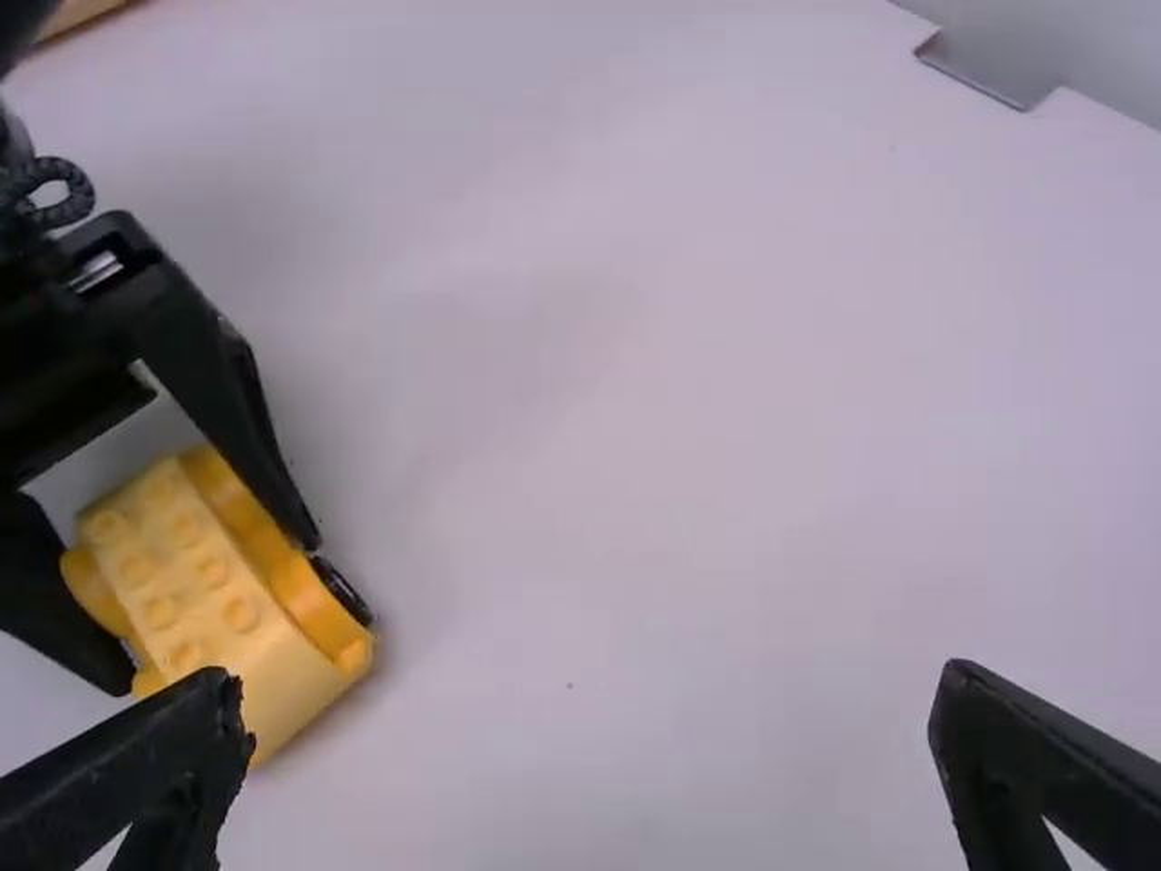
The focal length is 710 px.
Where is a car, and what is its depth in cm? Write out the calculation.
Location: (220, 608)
Endpoints: (107, 495), (309, 723)
Size in pixels = sqrt((309 - 107)^2 + (723 - 495)^2) = 305 px
True size ≈ 8.9 cm
Distance = focal length * true size / size in pixels = 710 * 8.9 / 305 = 20.7 cm
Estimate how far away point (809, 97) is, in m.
0.34
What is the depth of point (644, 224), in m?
0.30
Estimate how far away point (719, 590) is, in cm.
22.4
